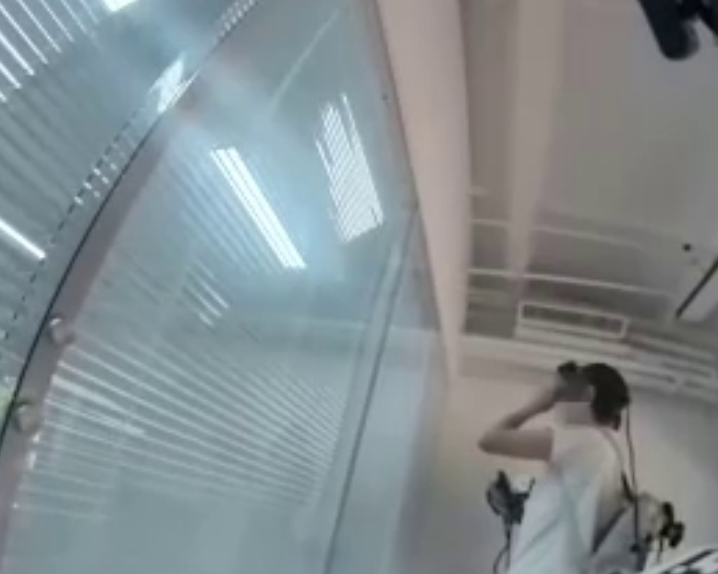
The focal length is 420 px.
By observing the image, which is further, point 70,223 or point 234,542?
point 234,542

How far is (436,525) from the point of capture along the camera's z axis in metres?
2.79

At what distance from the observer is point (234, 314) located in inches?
29.09

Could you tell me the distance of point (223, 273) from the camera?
2.332ft

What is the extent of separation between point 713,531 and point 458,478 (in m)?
2.28

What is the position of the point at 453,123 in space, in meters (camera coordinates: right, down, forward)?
(0.507, -0.932, 2.400)

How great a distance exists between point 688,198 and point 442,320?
1.92 metres

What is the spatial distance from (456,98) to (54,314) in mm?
2428

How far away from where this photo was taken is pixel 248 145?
2.505 feet

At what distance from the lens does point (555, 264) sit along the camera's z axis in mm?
3472

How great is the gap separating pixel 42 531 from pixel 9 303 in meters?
0.25

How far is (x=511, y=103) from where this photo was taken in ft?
8.53

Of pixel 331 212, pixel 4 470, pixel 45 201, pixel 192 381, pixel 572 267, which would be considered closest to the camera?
pixel 4 470

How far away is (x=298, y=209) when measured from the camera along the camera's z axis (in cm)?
94.6

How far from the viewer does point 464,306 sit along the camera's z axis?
382.9 centimetres

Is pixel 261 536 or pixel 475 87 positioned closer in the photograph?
pixel 261 536

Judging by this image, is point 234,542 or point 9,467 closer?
point 9,467

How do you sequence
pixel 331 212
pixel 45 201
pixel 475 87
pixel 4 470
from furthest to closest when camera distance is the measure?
pixel 475 87
pixel 331 212
pixel 45 201
pixel 4 470

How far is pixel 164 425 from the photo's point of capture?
1.842 feet

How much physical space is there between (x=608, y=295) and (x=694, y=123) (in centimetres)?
162.2

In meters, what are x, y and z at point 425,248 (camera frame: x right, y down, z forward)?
(0.323, -0.196, 2.115)

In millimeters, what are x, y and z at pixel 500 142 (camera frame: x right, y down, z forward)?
(921, -1004, 2848)

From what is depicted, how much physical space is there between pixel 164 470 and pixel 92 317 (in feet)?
0.82
